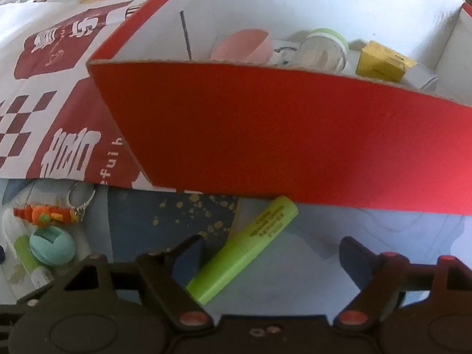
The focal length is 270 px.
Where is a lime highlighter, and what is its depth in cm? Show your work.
Pixel: (243, 249)
Opposite edges: (231, 238), (253, 260)
Size in the image = √((253 - 231)² + (260 - 238)²) = 31 px
Actual size ≈ 1.8 cm
Depth = focal length · actual size / size in the image = 270 · 1.8 / 31 = 15.7 cm
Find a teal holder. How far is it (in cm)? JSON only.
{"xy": [51, 244], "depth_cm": 12.8}
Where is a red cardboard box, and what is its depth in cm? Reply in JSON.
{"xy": [316, 147], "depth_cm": 12.3}
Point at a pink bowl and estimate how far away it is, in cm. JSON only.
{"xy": [243, 45], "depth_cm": 22.4}
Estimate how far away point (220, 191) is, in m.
0.176
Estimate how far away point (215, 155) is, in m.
0.138
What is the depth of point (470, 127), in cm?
9.4
